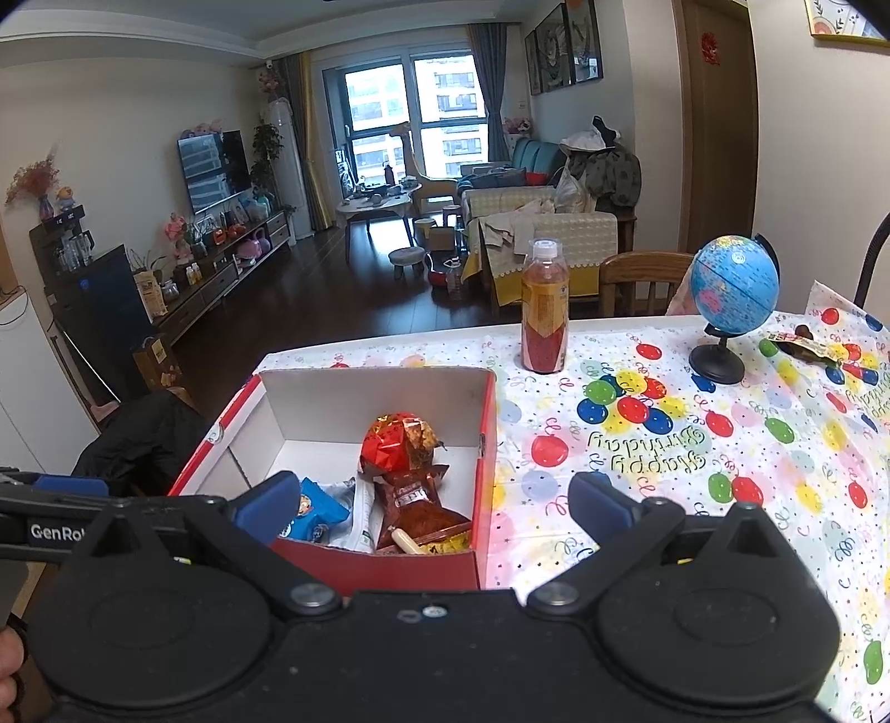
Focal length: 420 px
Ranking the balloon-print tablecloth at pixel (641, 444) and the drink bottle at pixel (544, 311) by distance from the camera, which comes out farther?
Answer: the drink bottle
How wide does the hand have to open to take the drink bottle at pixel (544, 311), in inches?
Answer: around 2.5 inches
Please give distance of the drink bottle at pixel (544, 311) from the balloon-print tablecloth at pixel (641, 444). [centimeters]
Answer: around 21.1 centimeters
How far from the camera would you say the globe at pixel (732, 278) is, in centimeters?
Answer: around 42.1 centimeters
